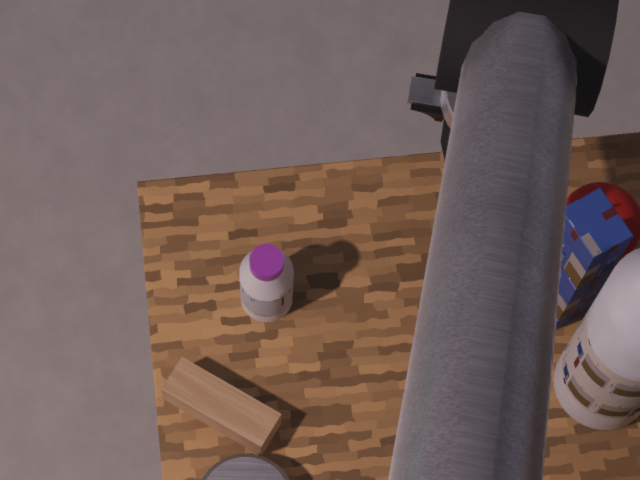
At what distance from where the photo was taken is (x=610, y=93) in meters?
2.436

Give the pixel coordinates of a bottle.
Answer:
(266, 283)

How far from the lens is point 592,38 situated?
97.5 cm

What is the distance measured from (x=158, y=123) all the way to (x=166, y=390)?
1.121 meters

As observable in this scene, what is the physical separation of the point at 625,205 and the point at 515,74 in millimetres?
468

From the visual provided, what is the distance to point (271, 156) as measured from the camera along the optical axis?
93.53 inches

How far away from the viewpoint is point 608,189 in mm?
1371

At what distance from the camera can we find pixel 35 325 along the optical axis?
226.1 centimetres

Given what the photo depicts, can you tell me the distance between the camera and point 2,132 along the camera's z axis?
7.795 feet

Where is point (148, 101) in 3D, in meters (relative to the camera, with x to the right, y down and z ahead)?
(-0.273, -0.221, 2.404)

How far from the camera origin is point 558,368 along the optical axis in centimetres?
135.2

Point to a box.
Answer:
(588, 252)

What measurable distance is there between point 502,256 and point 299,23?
1.697 metres

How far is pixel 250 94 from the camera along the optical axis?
2415 millimetres

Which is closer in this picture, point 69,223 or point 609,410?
point 609,410

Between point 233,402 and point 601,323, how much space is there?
0.336 metres

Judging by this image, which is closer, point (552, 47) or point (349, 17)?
point (552, 47)

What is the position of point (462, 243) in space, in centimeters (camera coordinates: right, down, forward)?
(7.8, 0.2, 82.6)

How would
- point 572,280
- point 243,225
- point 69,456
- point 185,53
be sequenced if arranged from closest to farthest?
point 572,280
point 243,225
point 69,456
point 185,53
